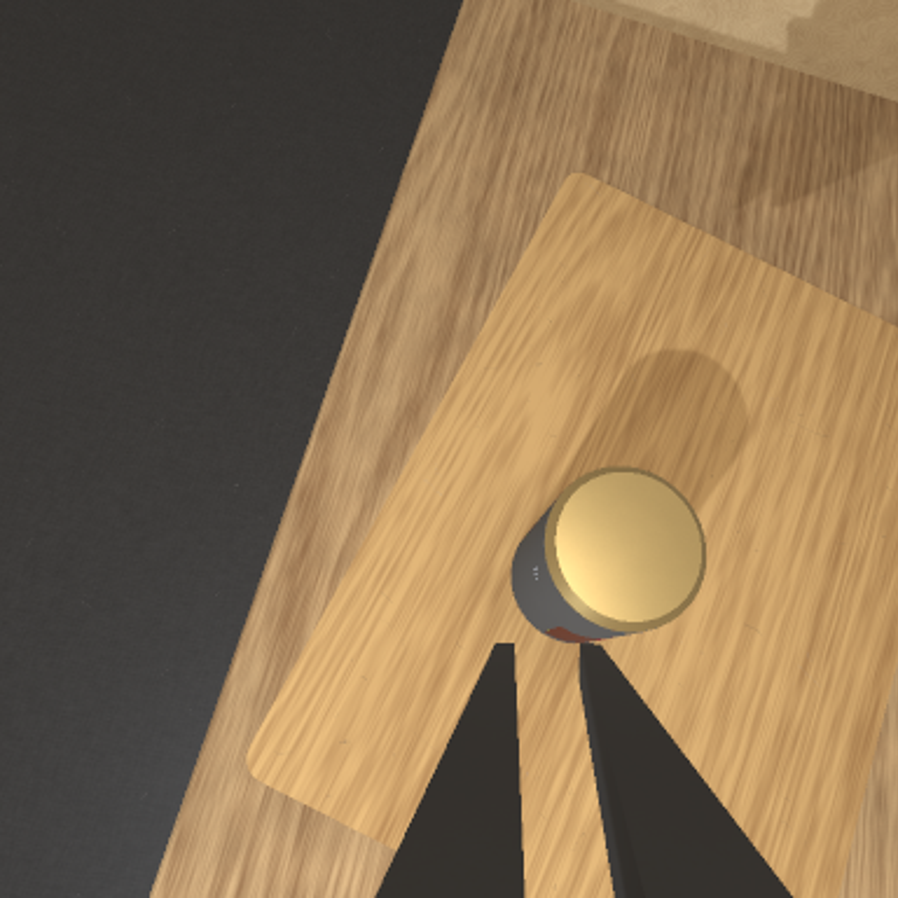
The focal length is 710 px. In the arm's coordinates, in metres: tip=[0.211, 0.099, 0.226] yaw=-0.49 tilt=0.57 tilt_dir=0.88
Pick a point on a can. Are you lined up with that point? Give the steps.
Can: pixel (609, 557)
Going straight down, the gripper lands at: (456, 671)
Offset right in the image ≈ 0.056 m
Offset up in the image ≈ 0.046 m
Image right, in the arm's axes = (cos(yaw), sin(yaw)) = (cos(-0.49), sin(-0.49)) = (0.882, -0.471)
Image up, in the arm's axes = (-sin(yaw), cos(yaw)) = (0.471, 0.882)
Move = offset right × image right + offset up × image up = 0.056 × (0.882, -0.471) + 0.046 × (0.471, 0.882) = (0.071, 0.014) m
Target = tip + move = (0.211, 0.099) + (0.071, 0.014) = (0.282, 0.113) m
Length of the move = √(0.071² + 0.014²) = 0.072 m
Lined up (within 0.02 m)? 0.072 ≥ 0.02, so no
